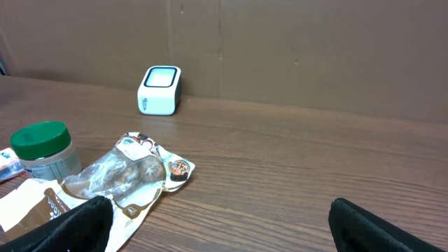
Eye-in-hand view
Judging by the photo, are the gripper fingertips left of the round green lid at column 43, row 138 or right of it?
right

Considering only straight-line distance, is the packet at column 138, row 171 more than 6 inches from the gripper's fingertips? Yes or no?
yes

